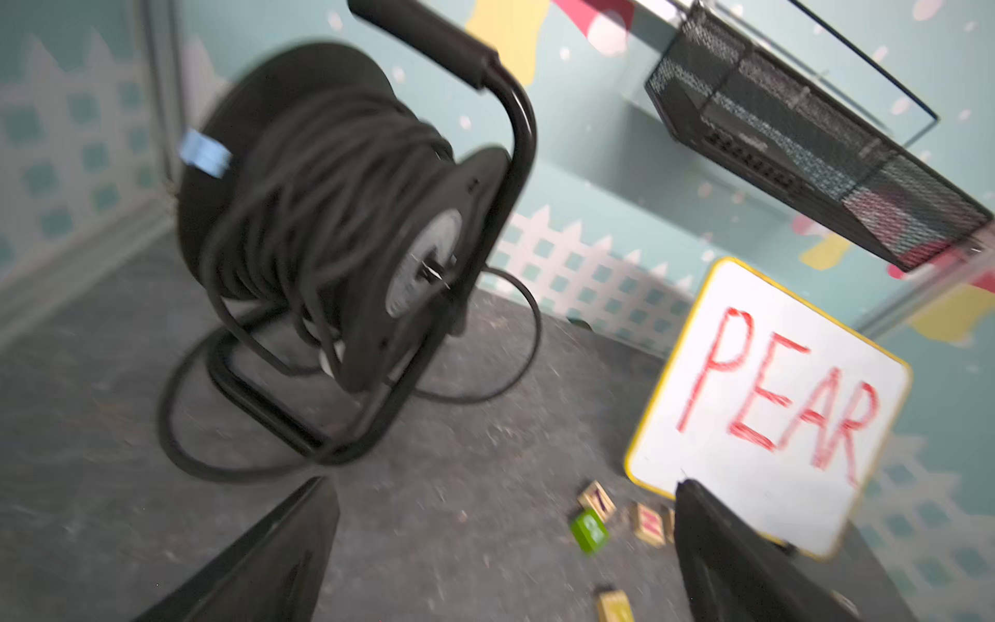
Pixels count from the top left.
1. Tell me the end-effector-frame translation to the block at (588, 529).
Right: 9.1cm, then down: 27.3cm, then forward: 16.0cm
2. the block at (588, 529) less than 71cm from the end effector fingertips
Yes
